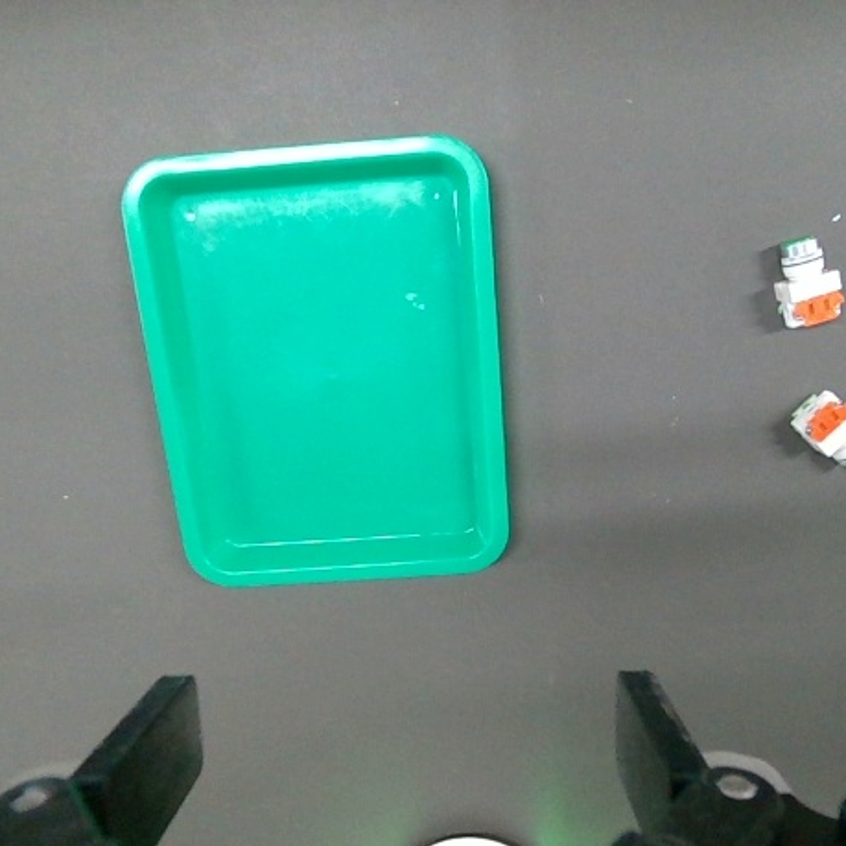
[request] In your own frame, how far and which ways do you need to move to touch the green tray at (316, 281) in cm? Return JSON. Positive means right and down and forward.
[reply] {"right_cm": -9.7, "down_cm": -15.8, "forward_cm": 39.8}
